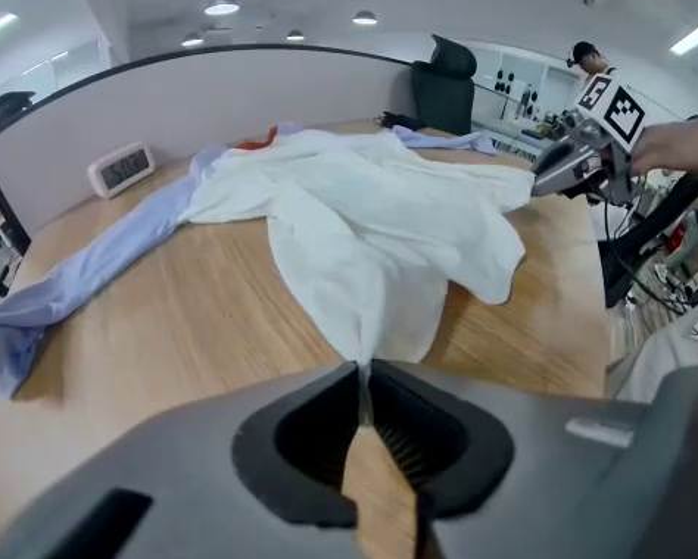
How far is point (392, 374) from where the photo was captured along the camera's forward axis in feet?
0.314

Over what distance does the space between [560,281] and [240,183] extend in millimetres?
419

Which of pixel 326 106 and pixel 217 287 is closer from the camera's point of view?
pixel 217 287

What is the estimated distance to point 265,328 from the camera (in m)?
0.159

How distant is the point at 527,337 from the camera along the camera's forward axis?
0.151m

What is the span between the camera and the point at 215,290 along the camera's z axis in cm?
17.9

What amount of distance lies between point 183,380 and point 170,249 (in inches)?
6.24

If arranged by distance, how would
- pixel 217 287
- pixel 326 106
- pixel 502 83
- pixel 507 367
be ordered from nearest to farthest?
pixel 507 367, pixel 217 287, pixel 326 106, pixel 502 83

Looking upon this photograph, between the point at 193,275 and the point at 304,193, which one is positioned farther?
the point at 304,193

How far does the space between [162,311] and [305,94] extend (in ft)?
2.293

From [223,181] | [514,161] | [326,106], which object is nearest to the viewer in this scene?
[223,181]

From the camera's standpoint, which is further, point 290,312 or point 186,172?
point 186,172

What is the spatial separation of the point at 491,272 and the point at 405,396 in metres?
0.157

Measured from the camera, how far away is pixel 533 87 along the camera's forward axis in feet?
9.584

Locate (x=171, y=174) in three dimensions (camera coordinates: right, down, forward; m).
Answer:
(-0.371, -0.207, 0.361)

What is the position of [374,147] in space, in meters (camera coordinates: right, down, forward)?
(0.050, -0.262, 0.395)

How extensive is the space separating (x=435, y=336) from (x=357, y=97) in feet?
2.854

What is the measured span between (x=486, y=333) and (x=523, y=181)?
224 millimetres

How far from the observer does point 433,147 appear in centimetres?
49.4

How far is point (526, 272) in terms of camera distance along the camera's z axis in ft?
0.654

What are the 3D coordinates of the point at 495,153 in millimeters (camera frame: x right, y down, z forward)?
(436, -367, 521)

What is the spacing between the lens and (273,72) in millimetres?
436

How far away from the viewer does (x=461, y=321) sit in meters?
0.164
